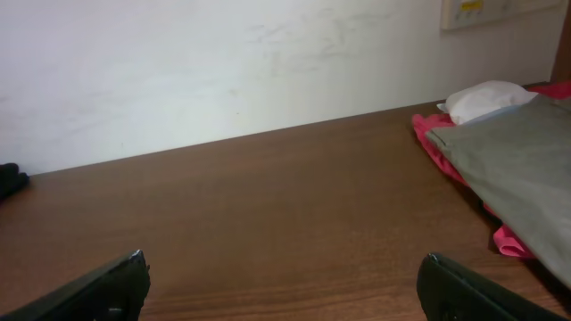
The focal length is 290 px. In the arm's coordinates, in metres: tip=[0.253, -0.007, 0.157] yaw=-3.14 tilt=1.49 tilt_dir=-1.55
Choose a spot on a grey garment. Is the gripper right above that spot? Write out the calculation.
Grey garment: at (523, 152)
Spot straight below the gripper: below the image
Gap right in the image ≈ 0.267 m
Gap up in the image ≈ 0.241 m
Image right, in the arm's axes = (cos(yaw), sin(yaw)) = (cos(-3.14), sin(-3.14)) = (-1.000, -0.002)
Image up, in the arm's axes = (-sin(yaw), cos(yaw)) = (0.002, -1.000)
Move = gap right × image right + gap up × image up = 0.267 × (-1.000, -0.002) + 0.241 × (0.002, -1.000) = (-0.267, -0.242) m
Target = tip + move = (0.253, -0.007) + (-0.267, -0.242) = (-0.014, -0.249) m
Distance to move = √((-0.267)² + (-0.242)²) = 0.360 m
Lined up (within 0.02 m)? 0.360 ≥ 0.02, so no
